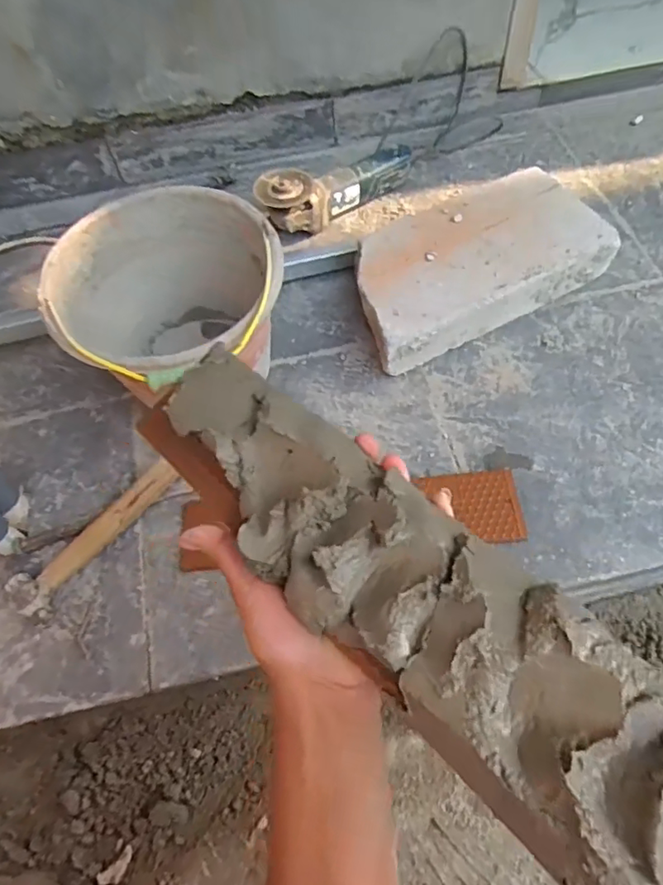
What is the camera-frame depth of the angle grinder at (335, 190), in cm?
91.2
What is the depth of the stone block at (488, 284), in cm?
80.8
